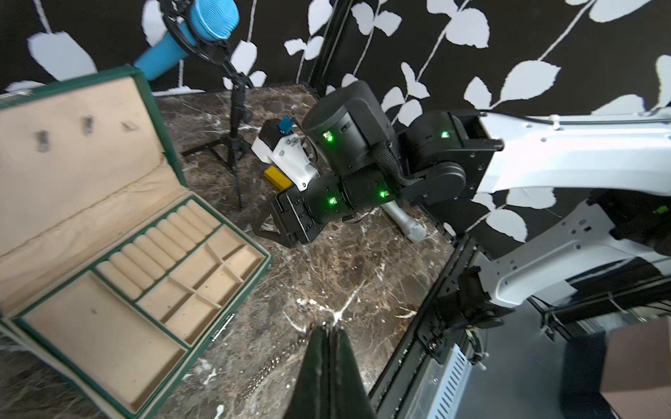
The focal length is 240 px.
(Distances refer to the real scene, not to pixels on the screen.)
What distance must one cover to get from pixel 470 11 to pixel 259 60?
1.806ft

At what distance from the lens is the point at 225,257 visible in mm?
361

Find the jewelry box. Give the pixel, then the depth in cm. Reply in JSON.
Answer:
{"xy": [225, 323], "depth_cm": 33.0}

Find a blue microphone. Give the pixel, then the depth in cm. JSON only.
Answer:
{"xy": [211, 15], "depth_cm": 29.4}

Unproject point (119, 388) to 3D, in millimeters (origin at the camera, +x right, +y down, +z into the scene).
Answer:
(-227, 177, 248)

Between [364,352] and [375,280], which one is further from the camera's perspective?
[375,280]

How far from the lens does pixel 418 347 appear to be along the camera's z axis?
1.570ft

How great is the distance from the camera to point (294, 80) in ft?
2.715

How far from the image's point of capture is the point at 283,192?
0.926 ft

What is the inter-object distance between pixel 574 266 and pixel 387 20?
0.696m

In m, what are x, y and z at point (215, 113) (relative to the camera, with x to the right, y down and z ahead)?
(-0.298, -0.224, 0.580)

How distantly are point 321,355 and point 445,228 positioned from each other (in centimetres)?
78.7

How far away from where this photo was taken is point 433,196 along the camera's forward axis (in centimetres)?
21.9

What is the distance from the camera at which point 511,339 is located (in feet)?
1.964

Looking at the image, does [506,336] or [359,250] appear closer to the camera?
[359,250]

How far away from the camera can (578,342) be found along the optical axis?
2.142ft

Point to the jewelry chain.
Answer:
[269, 367]

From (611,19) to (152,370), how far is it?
2.964 ft

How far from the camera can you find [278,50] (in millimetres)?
695

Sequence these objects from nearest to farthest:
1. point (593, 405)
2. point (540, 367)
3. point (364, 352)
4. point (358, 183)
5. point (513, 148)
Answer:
point (513, 148), point (358, 183), point (364, 352), point (593, 405), point (540, 367)

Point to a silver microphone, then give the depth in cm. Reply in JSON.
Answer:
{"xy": [408, 225], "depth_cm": 60.7}
